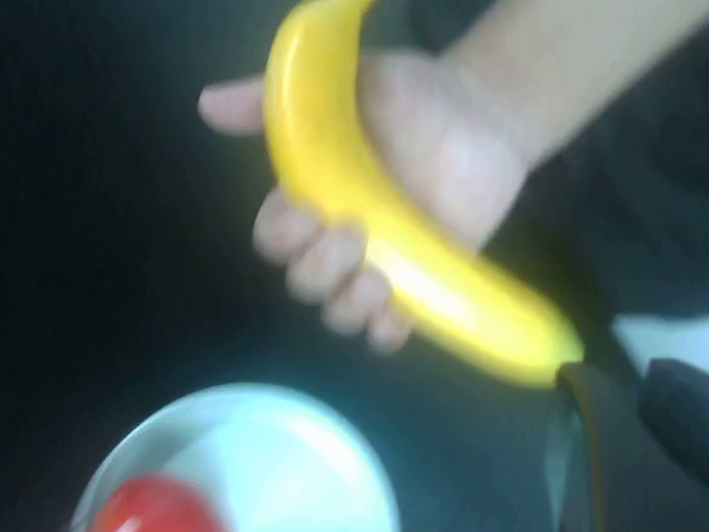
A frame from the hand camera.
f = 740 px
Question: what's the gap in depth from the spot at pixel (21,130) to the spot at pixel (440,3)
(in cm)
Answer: 10.9 centimetres.

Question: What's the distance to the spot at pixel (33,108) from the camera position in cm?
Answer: 45.9 centimetres.

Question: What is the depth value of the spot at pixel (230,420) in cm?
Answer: 44.6 centimetres.

